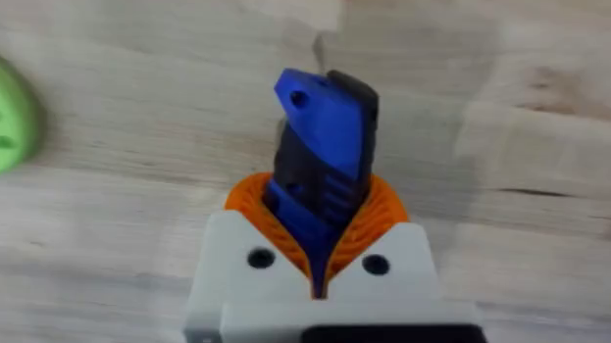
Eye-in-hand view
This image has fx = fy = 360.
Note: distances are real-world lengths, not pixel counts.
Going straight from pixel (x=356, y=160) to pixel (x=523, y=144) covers 15.5 centimetres.
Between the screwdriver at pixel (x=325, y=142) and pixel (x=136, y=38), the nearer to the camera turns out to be the screwdriver at pixel (x=325, y=142).
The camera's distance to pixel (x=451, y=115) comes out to 23.5 centimetres.
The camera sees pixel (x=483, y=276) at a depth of 30.3 centimetres.
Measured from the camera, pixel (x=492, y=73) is 22.2 centimetres away.
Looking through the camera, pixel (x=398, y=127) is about 24.1 centimetres away.
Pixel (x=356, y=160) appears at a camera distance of 15.8 centimetres.
